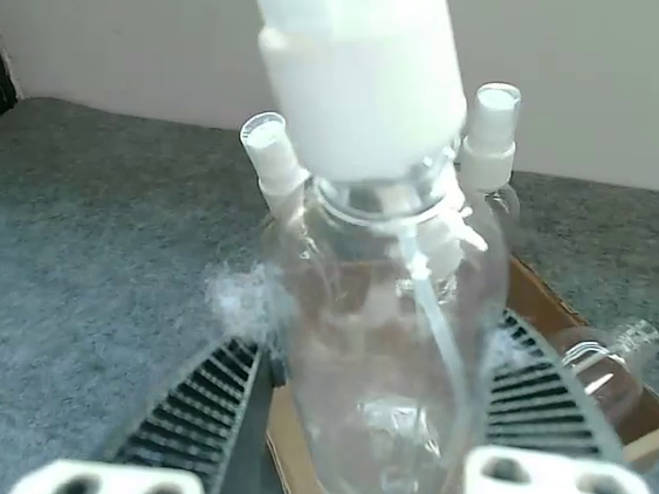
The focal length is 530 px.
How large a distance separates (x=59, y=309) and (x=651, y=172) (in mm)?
417

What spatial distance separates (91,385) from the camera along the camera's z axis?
0.917ft

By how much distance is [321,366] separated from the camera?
0.111 metres

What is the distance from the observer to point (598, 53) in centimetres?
35.0

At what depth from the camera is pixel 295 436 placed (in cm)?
25.2

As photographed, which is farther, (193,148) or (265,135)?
(193,148)

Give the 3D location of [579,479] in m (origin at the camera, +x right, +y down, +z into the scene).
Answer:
(0.033, 0.030, 0.071)

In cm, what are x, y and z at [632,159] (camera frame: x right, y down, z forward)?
(21.9, -6.3, 38.9)

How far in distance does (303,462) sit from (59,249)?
0.236m

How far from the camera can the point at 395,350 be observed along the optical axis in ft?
0.339

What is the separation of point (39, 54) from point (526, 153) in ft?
1.472

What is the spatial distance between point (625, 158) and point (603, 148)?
18 mm

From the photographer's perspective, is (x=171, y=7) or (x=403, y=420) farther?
(x=171, y=7)

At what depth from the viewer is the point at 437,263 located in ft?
0.307

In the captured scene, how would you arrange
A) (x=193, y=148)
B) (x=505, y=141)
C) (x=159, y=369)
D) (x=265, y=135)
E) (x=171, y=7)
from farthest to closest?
(x=193, y=148) > (x=171, y=7) > (x=159, y=369) > (x=505, y=141) > (x=265, y=135)

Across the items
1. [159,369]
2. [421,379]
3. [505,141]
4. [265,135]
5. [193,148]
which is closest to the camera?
[421,379]

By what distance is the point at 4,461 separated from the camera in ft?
0.815

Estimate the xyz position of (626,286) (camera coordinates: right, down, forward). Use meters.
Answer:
(0.179, 0.024, 0.326)

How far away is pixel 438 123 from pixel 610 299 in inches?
11.45

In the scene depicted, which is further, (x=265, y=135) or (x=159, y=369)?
(x=159, y=369)

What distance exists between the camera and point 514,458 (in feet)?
0.250

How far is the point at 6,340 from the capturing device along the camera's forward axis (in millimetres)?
304

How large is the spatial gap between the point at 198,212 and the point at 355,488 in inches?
11.92
